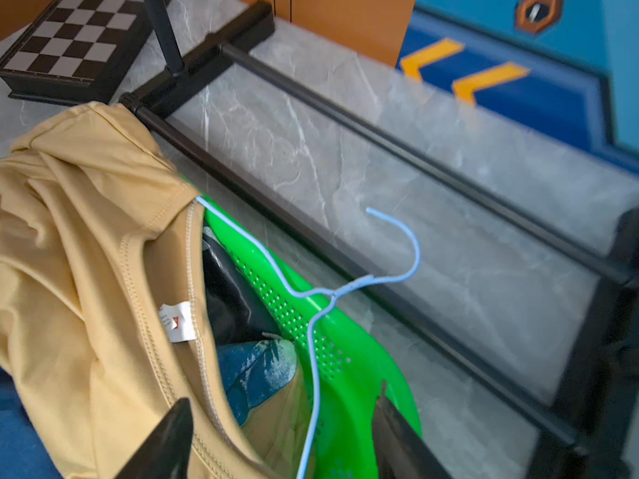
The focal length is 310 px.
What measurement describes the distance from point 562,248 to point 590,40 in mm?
215

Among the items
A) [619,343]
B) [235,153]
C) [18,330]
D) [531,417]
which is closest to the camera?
[18,330]

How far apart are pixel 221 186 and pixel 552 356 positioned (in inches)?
14.79

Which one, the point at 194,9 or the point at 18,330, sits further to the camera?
the point at 194,9

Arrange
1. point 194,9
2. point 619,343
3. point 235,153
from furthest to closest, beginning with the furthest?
point 194,9
point 235,153
point 619,343

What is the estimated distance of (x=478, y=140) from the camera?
43.0cm

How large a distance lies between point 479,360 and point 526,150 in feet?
0.92

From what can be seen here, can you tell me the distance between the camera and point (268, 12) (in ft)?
1.59

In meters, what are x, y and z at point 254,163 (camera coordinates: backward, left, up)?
(-0.386, 0.085, 0.090)

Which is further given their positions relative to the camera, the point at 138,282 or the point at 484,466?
the point at 484,466

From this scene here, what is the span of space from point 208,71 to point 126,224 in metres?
0.32

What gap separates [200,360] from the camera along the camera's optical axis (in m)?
0.18

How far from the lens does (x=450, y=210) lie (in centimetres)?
37.8

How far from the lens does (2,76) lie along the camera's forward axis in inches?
14.89

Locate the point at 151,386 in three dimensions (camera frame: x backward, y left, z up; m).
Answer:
(-0.162, 0.094, -0.077)

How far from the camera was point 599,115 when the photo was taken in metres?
0.42

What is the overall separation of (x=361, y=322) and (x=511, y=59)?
0.36m

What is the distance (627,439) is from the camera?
0.844 ft

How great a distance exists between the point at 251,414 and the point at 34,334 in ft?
0.46

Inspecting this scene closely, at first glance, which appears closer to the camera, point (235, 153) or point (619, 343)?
point (619, 343)

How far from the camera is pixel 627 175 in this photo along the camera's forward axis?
42.0 cm

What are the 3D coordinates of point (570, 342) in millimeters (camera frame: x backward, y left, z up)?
(-322, -233, -91)

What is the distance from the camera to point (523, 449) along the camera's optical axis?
281 millimetres
